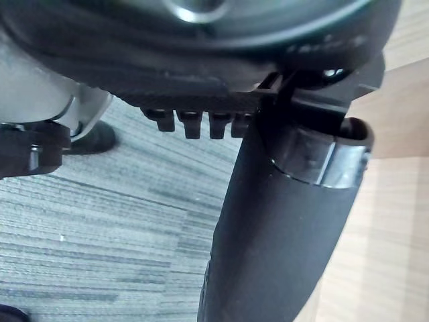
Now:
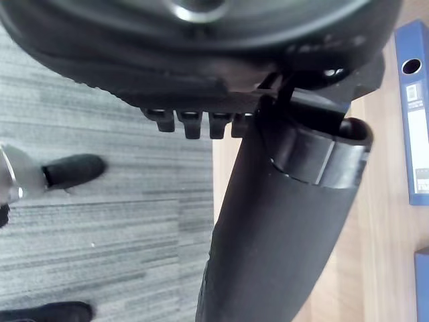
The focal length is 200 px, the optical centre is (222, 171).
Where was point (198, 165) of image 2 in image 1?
[222, 177]
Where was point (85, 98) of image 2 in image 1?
hidden
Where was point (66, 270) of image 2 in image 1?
[13, 261]
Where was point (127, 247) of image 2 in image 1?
[105, 254]
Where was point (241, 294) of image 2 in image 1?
on the gripper
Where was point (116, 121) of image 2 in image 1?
hidden
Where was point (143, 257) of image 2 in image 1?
[121, 274]
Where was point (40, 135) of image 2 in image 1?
hidden
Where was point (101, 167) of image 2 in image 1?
[111, 141]
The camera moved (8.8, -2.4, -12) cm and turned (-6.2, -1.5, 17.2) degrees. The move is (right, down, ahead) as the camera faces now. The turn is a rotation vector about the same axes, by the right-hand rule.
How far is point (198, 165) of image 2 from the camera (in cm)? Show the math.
In image 1: (222, 177)
Lens distortion: small
Without the rotation = (222, 177) rotated by (6.2, 1.5, -17.2) degrees = (226, 155)
Parallax in x = 226 − 198 = 28 px
Pixels from centre = 226 − 222 = 4 px
Depth = (focal length × move right − pixels from centre × move ahead) ÷ parallax = (200 × 8.8 − 4 × (-12)) ÷ 28 = (1760 − (-48)) ÷ 28 = 1808 ÷ 28 = 64.6 cm
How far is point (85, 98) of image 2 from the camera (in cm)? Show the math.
In image 1: hidden, so can't triangulate
Depth ≈ 51.5 cm
